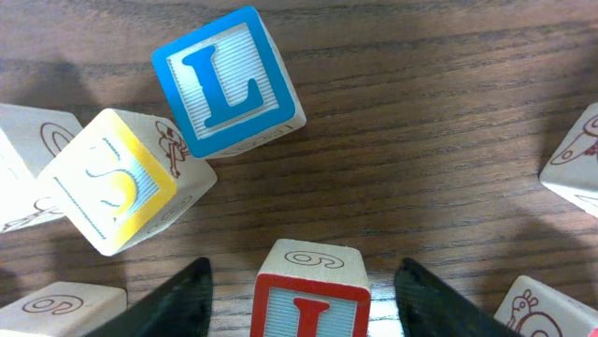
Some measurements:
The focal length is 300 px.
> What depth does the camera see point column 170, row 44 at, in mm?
76mm
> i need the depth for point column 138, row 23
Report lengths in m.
0.108m
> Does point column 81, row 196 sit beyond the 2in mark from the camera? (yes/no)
yes
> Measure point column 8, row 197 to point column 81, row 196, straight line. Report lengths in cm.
2.2cm
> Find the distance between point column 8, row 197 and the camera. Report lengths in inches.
3.3in
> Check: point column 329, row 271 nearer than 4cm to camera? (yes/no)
no
